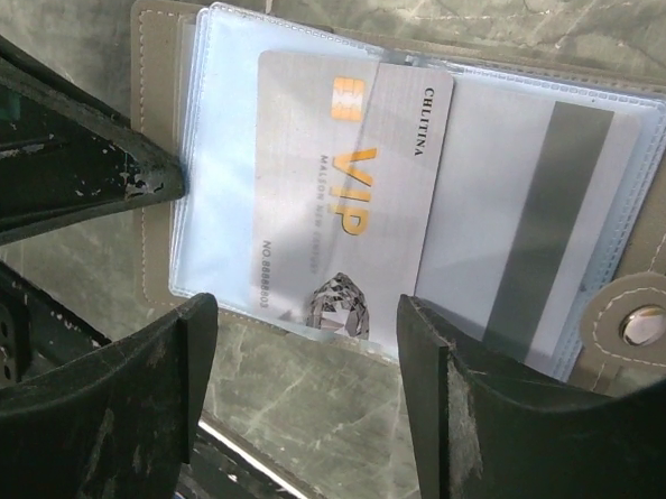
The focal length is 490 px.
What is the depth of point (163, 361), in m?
0.104
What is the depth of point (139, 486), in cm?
8.9
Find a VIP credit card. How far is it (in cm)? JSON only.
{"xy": [350, 112], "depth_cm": 13.4}
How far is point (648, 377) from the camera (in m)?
0.130
